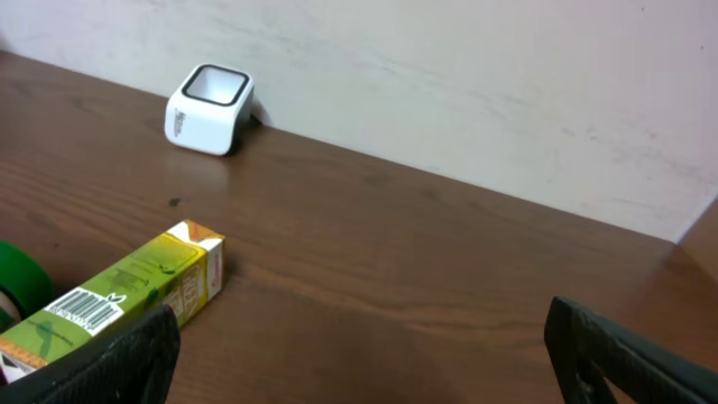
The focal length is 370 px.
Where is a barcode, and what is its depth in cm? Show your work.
Pixel: (83, 308)
Endpoints: (77, 323), (94, 292)
Size in pixels = sqrt((94 - 77)**2 + (323 - 292)**2) = 35 px
Real size ~ 1.9 cm
Distance = focal length * real size / size in pixels = 370 * 1.9 / 35 = 20.1 cm
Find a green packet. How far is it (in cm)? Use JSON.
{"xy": [171, 274], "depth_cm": 23.0}
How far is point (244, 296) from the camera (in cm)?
30.1
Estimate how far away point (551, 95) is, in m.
0.554
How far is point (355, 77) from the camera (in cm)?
56.5
